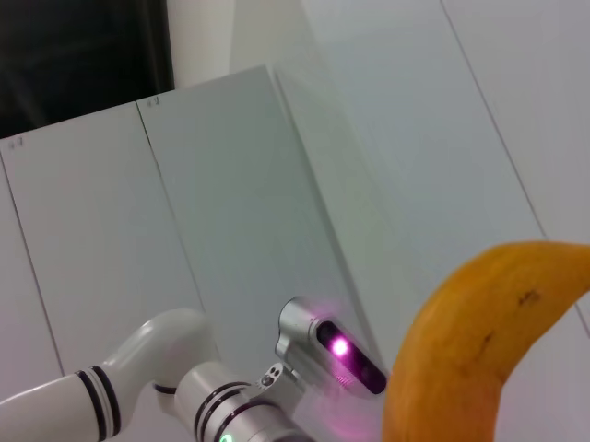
Question: Which of these is closer to the viewer: point (403, 284) or point (159, 299)?
Answer: Point (403, 284)

Question: the camera and point (165, 241) more than 2 m apart? True or false?
Answer: False

Question: How far is point (179, 232) from where the picture was taken (m)?
Answer: 1.5 m

Question: In terms of distance to the camera, which is greater: point (288, 205) or point (78, 68)?
Answer: Point (78, 68)

Question: Camera-to-point (386, 78) range (m)?
Answer: 0.9 m

Question: Length of the straight line joining point (165, 241) and point (288, 205) (m)?
Answer: 0.3 m

Question: Between point (179, 232) and point (159, 299), how far is it (m)?
Answer: 0.2 m

